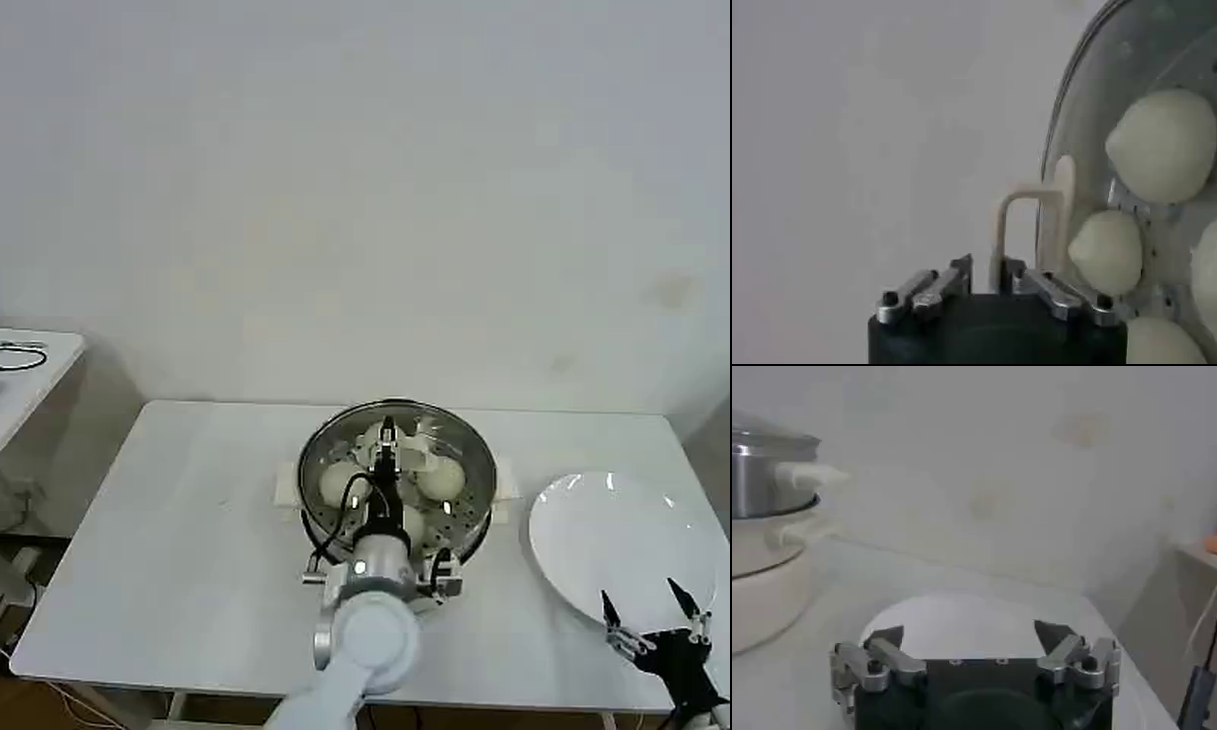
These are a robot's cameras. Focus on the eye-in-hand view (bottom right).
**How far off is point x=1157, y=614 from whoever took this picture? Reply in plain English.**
Depth: 70.1cm.

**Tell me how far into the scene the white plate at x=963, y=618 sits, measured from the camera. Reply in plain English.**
Its depth is about 47.9cm.

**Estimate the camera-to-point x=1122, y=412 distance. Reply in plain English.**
About 60.9cm.

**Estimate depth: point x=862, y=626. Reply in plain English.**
Approximately 42.2cm.

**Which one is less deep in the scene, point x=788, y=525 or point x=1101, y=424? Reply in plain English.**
Pretty sure it's point x=788, y=525.

